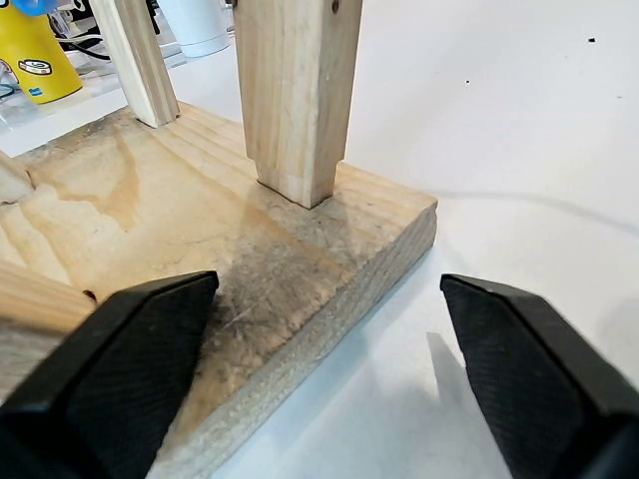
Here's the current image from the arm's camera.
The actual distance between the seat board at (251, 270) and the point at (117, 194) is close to 10 cm.
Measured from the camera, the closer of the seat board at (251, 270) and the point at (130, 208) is the seat board at (251, 270).
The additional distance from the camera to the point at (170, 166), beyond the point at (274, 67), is 5 cm.
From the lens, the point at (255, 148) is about 14 cm away.
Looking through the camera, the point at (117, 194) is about 15 cm away.
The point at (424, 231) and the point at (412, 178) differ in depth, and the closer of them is the point at (424, 231).
